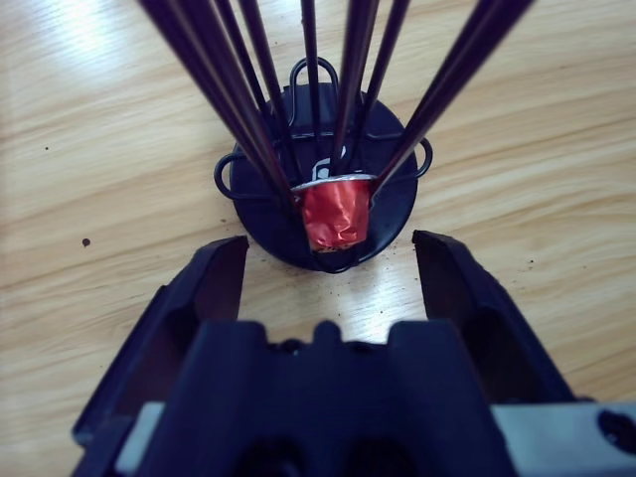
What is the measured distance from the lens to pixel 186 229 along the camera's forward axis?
0.583 feet

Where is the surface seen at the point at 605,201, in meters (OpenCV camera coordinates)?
(0.177, -0.033, 0.183)

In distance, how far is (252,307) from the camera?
0.583 feet

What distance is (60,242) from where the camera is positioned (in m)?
0.176

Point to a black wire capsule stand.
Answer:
(267,179)

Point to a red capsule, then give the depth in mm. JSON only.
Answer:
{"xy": [336, 215], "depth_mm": 129}

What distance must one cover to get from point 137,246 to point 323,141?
127 millimetres

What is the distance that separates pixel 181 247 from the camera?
177 millimetres

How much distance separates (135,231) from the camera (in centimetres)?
17.7

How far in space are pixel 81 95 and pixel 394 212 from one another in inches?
8.03

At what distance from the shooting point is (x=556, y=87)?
0.184 metres

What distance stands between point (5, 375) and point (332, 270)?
212 millimetres

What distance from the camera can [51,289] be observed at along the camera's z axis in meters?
0.175

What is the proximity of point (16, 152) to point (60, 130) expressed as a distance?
32mm

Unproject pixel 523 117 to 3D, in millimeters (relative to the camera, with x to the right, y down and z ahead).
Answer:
(123, -85, 183)

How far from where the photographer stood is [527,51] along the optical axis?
0.604 ft
